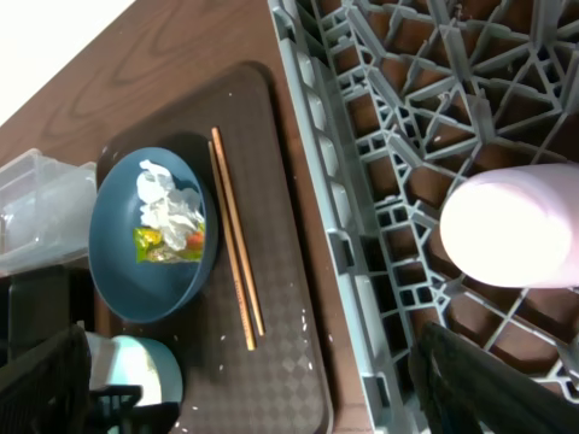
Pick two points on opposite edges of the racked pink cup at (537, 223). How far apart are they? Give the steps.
Real size ≈ 5.9 cm
Opposite edges: (537, 165), (537, 287)
Size in pixels = 287 - 165 = 122 px
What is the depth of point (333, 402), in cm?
35.2
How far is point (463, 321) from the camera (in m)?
0.30
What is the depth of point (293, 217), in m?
0.39
